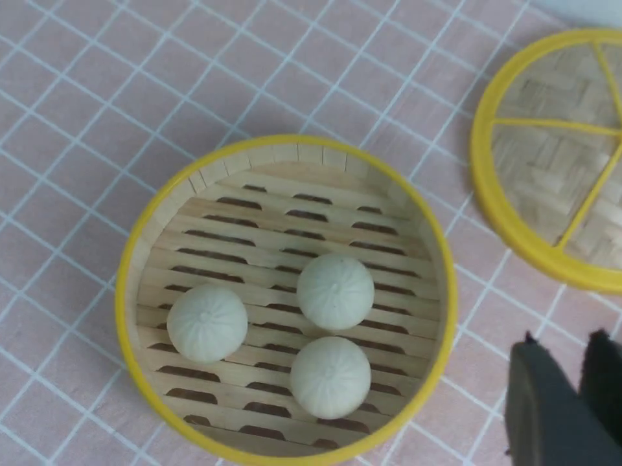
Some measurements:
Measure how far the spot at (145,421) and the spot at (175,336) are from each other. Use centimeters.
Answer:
8.5 cm or so.
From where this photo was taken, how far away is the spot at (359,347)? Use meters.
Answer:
0.387 m or so.
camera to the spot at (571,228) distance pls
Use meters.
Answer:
0.429 m.
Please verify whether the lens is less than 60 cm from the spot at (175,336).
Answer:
Yes
